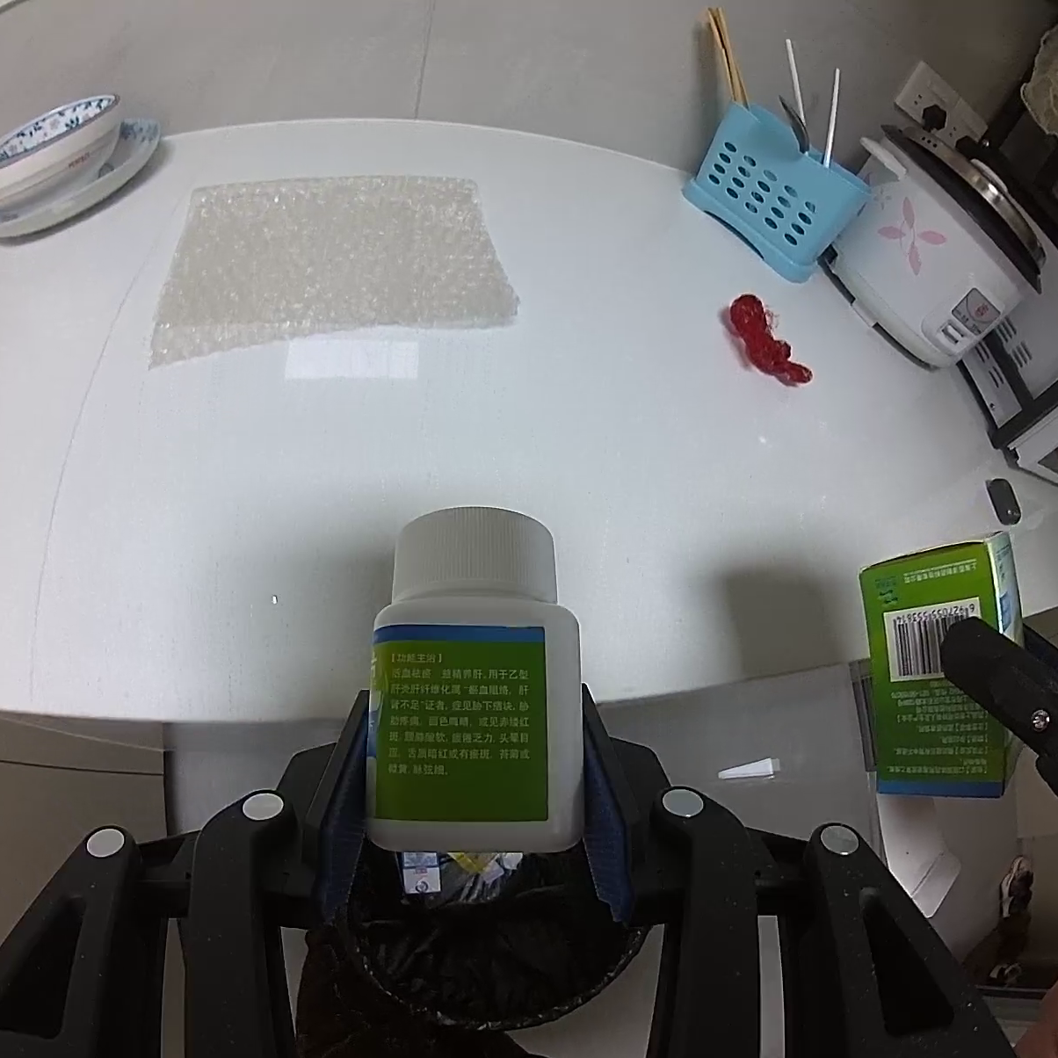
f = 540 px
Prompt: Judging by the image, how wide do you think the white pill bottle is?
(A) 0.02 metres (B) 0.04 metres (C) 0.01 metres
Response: B

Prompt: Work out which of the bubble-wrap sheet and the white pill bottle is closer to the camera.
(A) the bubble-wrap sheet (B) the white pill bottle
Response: B

